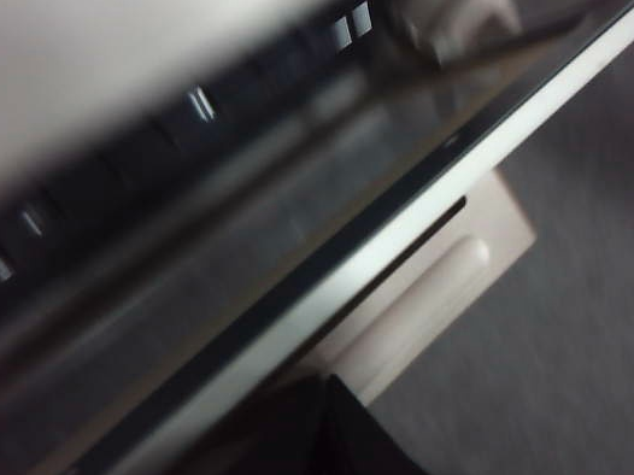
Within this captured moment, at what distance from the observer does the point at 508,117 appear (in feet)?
0.35

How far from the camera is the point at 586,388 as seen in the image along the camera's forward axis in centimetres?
32.2

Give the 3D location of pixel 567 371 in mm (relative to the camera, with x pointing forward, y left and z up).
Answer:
(322, -149, -80)

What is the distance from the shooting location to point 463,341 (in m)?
0.32

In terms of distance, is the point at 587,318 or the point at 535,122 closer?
the point at 535,122

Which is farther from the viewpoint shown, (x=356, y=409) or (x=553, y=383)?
(x=553, y=383)

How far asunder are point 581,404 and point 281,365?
28.1 cm

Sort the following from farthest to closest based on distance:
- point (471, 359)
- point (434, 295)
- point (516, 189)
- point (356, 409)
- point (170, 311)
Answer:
point (516, 189) > point (471, 359) > point (170, 311) > point (434, 295) > point (356, 409)

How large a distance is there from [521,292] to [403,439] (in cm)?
11.3

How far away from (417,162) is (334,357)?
0.148 ft

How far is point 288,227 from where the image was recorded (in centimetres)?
30.6

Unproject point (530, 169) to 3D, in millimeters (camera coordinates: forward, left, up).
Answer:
(349, -136, 43)

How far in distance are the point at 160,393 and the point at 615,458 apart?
31.7 centimetres

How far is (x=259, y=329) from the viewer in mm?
96

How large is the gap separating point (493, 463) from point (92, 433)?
0.27 m

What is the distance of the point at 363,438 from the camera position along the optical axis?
8.9cm

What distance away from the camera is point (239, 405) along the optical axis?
9.5 cm

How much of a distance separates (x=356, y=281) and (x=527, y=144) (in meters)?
0.29

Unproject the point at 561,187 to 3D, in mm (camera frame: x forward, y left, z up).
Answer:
(350, -156, 32)

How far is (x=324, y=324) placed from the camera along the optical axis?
0.355 ft

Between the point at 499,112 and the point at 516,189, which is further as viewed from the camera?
the point at 516,189

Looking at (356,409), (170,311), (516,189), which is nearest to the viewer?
(356,409)

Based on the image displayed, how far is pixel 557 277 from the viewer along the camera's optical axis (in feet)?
1.10
